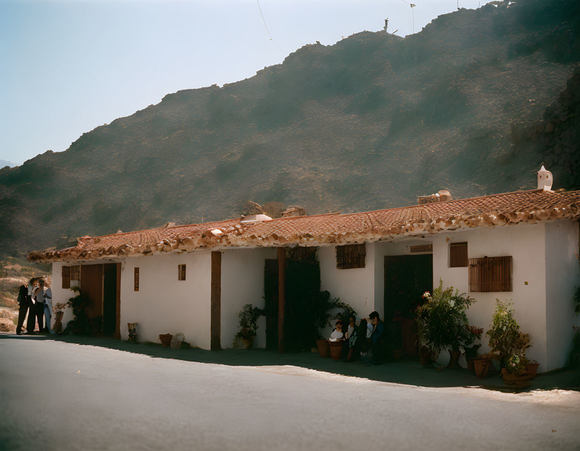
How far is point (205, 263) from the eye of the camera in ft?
44.2

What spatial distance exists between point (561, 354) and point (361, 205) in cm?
3067

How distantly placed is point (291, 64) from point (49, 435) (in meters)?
65.7

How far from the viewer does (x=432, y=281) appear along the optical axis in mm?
12289

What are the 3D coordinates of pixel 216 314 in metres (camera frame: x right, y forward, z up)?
(-1.79, 13.25, -2.16)

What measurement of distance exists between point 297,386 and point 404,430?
9.08ft

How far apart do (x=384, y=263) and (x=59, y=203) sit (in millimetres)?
46543

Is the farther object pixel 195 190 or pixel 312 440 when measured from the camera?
pixel 195 190

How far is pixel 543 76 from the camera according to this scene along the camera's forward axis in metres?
43.8

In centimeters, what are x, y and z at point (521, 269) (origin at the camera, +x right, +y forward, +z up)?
(418, 986, -79)

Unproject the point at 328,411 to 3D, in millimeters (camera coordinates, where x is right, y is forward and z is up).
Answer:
(459, 6516, -2218)

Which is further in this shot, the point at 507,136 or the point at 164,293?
the point at 507,136

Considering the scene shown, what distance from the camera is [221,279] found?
13.4 meters

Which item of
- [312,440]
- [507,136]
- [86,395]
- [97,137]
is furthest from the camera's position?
[97,137]

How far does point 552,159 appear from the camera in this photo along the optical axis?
3075cm

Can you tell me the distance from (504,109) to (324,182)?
1512 cm

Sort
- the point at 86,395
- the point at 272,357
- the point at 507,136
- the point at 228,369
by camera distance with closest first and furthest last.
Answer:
the point at 86,395 < the point at 228,369 < the point at 272,357 < the point at 507,136

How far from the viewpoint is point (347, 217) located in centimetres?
1433

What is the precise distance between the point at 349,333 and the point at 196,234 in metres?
4.42

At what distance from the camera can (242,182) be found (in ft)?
159

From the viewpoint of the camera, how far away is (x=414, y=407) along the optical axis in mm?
6789

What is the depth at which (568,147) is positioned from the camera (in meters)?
30.0

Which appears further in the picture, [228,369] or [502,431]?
[228,369]
